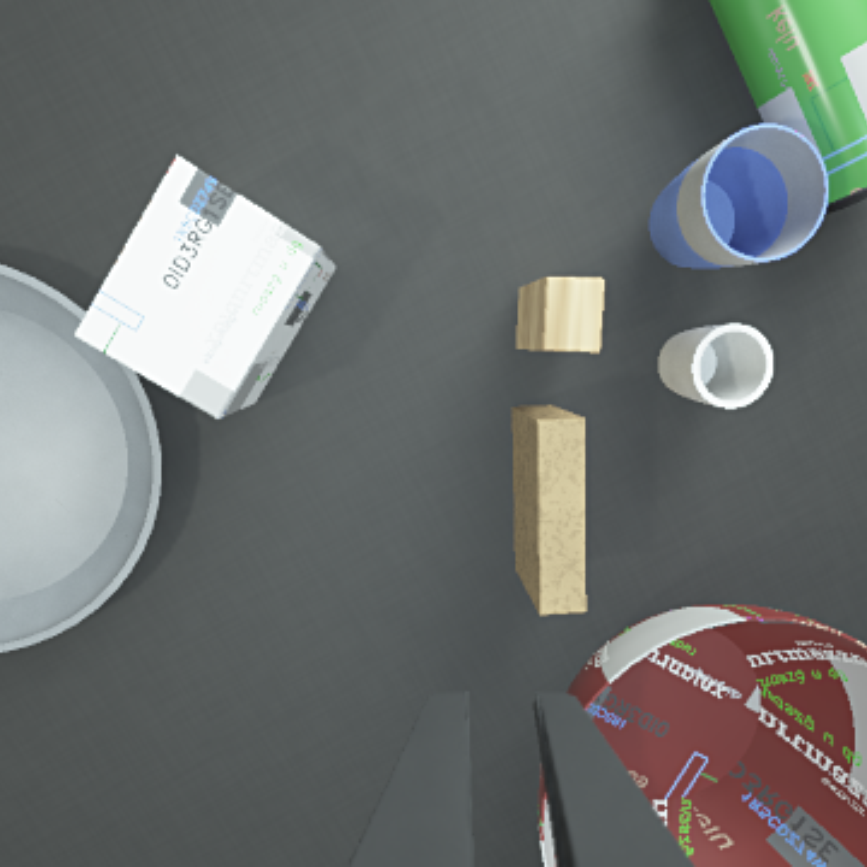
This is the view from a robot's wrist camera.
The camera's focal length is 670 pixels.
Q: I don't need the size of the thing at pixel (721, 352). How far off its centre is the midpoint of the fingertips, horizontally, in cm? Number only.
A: 13.5
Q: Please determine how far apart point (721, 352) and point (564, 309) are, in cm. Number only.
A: 10.4
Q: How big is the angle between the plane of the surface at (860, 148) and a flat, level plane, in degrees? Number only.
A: 33
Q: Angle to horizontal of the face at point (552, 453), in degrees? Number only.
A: 1
